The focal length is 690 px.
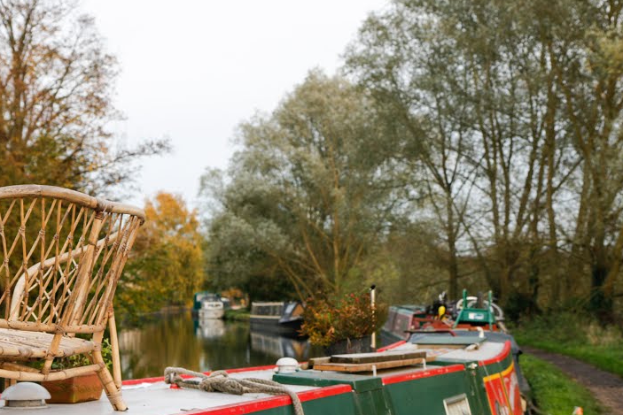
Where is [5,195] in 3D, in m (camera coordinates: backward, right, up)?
(-2.14, -0.97, 0.04)

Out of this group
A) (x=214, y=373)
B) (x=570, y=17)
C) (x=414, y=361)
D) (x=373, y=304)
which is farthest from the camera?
(x=570, y=17)

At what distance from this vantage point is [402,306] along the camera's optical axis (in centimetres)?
1820

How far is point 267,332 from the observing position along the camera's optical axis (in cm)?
3209

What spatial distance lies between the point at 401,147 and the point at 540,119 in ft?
12.1

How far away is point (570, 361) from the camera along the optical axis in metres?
14.2

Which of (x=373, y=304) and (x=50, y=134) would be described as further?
(x=50, y=134)

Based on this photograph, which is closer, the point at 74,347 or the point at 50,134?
the point at 74,347

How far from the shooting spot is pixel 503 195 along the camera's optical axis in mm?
19445

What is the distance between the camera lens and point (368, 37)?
19.7 meters

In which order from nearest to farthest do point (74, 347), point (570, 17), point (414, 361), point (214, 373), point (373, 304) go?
1. point (74, 347)
2. point (214, 373)
3. point (414, 361)
4. point (373, 304)
5. point (570, 17)

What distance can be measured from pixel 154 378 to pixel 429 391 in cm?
169

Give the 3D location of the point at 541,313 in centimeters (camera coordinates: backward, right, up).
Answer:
(-1957, 643, -300)

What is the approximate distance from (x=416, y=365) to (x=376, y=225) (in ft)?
56.4

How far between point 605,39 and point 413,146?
23.2 ft

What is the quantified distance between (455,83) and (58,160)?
1058 centimetres

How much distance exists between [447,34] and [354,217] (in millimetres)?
6288

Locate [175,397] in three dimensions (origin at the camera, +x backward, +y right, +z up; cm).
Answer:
(-319, -64, -90)

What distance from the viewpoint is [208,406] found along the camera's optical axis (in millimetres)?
2918

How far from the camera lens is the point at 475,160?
19851mm

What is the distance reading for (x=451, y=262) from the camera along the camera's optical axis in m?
20.3

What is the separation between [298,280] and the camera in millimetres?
23691

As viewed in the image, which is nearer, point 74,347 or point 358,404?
point 74,347
